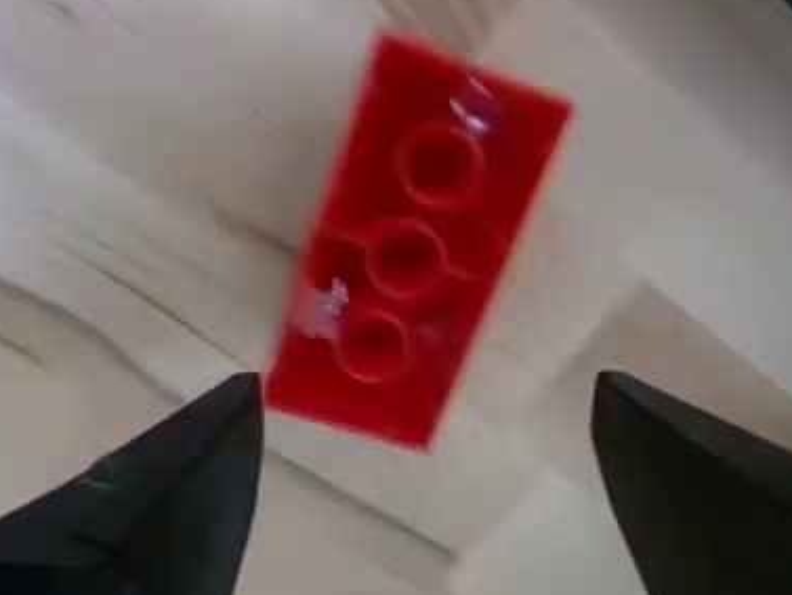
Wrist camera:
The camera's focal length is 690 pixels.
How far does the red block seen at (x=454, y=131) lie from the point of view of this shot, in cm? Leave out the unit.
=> 10.5
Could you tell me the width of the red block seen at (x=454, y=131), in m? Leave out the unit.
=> 0.031
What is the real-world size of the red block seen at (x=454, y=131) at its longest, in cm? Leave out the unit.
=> 6.3
